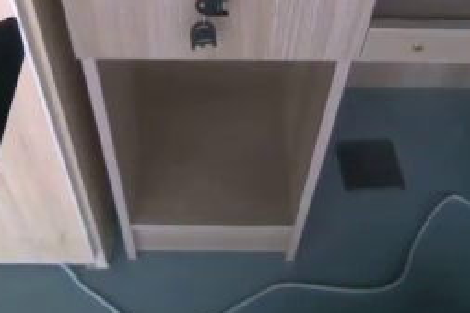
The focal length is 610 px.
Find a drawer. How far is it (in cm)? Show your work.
Position in the image: (290, 21)
Opposite edges: (69, 21), (369, 21)
Apparent size = 369 - 69 = 300 px
Actual size ≈ 29.2 cm
Distance = focal length · actual size / apparent size = 610 · 29.2 / 300 = 59.4 cm
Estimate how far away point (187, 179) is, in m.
1.050
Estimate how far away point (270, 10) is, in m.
0.570
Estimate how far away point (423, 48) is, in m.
0.613
